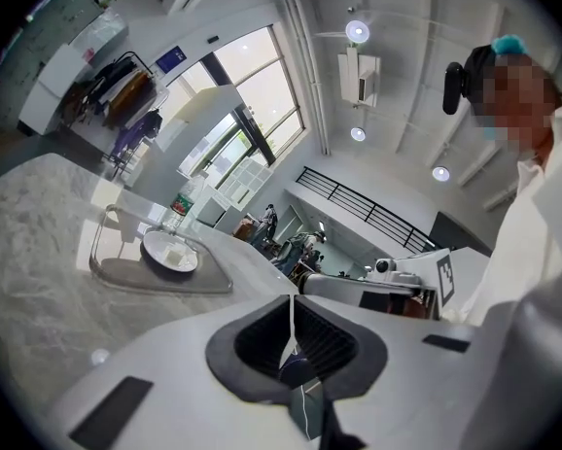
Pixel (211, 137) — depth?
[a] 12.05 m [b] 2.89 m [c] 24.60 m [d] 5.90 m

[b]

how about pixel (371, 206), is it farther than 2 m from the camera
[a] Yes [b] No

[a]

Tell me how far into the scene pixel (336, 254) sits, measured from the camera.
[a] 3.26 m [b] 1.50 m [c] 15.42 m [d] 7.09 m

[d]

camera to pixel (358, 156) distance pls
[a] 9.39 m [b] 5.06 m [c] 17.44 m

[b]

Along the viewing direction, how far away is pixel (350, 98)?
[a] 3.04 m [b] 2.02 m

[a]

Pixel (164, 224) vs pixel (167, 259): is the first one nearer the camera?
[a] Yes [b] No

[b]

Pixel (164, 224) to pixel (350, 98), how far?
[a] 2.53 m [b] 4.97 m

[b]

